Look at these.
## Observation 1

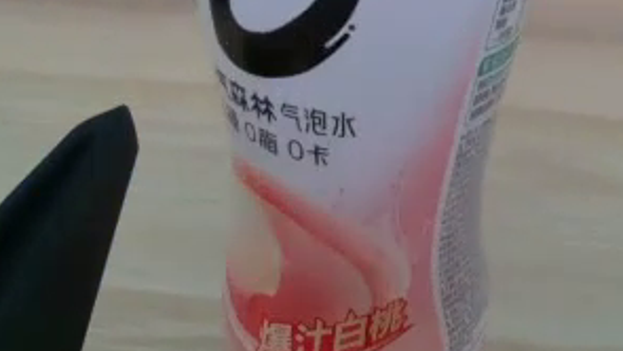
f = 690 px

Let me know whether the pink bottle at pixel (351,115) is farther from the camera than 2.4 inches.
yes
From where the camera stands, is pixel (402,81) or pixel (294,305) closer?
pixel (402,81)
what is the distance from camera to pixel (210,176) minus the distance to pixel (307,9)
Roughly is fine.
8 inches
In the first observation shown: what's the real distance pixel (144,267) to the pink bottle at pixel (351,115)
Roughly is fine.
6 inches
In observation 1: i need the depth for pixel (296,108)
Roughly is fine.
5 inches
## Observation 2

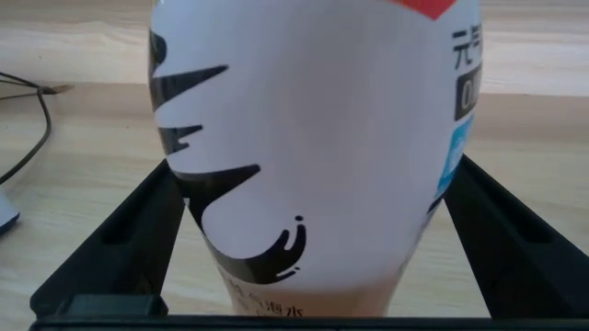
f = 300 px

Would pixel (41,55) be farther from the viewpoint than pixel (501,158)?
yes
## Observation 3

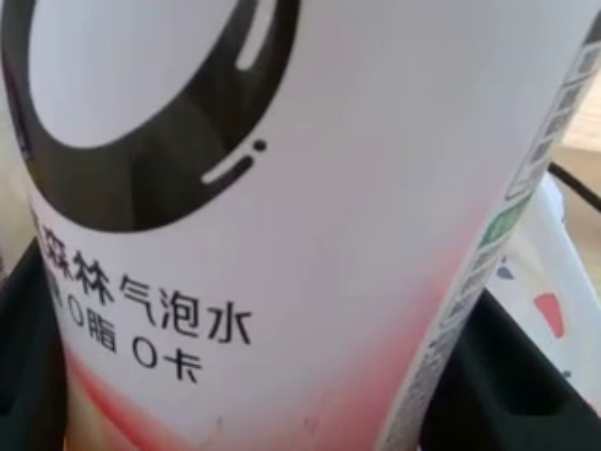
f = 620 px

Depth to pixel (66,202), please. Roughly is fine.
2 inches
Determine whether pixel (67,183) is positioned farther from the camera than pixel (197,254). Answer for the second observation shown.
yes
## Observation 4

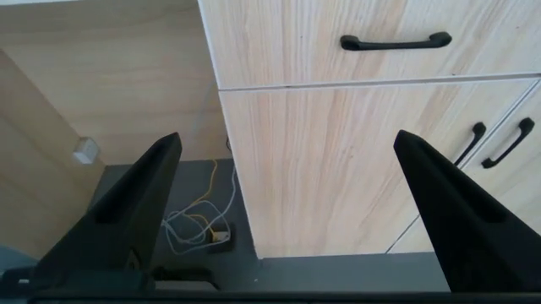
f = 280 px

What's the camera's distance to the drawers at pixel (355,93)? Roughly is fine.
16 inches
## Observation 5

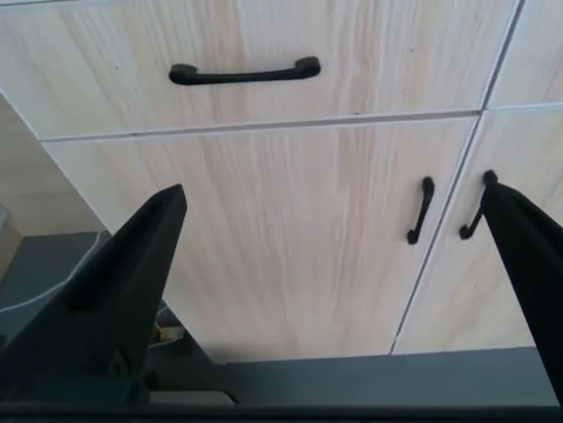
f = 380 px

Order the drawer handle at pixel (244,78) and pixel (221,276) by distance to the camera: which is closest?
the drawer handle at pixel (244,78)
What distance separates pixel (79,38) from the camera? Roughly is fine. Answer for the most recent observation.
12 inches
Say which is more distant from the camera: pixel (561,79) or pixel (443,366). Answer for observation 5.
pixel (443,366)
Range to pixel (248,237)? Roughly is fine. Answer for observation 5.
22 inches
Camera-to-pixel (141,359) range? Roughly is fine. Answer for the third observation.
3 inches
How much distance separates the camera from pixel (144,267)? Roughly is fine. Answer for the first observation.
10 inches
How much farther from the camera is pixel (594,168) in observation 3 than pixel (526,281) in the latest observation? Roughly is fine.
13 inches
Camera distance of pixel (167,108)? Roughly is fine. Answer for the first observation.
14 inches
